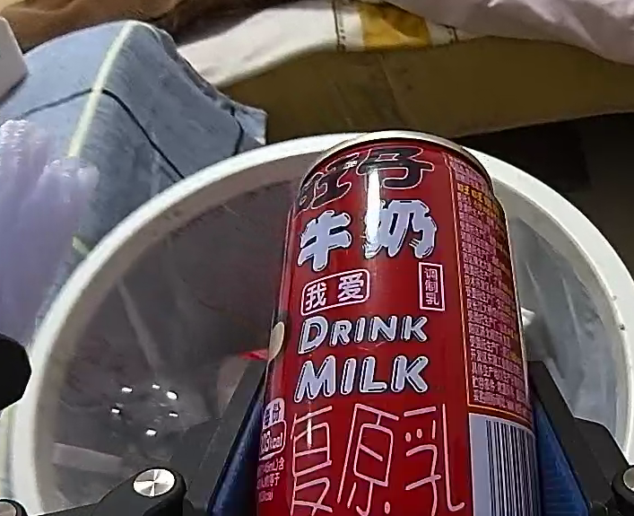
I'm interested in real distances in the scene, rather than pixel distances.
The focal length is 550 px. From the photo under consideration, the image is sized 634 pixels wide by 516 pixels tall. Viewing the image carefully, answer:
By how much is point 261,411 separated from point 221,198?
6.92 inches

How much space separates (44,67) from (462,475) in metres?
0.512

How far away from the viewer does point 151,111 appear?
1.443 feet

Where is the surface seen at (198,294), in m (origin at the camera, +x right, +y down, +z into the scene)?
(-0.061, 0.019, 0.279)

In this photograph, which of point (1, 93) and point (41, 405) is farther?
point (1, 93)

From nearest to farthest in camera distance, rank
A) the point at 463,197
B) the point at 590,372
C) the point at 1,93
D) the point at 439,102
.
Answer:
the point at 463,197 → the point at 590,372 → the point at 1,93 → the point at 439,102

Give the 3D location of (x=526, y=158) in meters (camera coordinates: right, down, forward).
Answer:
(0.372, -0.178, 0.928)

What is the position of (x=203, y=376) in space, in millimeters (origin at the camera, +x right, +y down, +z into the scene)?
(-63, 64, 292)

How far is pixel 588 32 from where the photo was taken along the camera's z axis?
20.72 inches

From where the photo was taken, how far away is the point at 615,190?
846 mm

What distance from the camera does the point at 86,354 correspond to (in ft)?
0.757

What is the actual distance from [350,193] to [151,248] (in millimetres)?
173

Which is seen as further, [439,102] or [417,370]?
[439,102]

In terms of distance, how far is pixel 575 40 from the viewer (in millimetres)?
540

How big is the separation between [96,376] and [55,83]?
0.292 m

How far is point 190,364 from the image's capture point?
28.7 centimetres

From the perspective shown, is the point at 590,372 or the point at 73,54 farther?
the point at 73,54

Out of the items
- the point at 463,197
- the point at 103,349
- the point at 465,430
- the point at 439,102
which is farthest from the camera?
the point at 439,102

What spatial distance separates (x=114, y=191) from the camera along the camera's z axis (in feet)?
1.113

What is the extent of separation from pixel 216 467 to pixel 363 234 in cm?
4.7

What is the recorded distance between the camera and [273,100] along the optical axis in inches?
24.93

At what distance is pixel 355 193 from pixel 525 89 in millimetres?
598

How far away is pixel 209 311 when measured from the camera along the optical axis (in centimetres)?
28.5
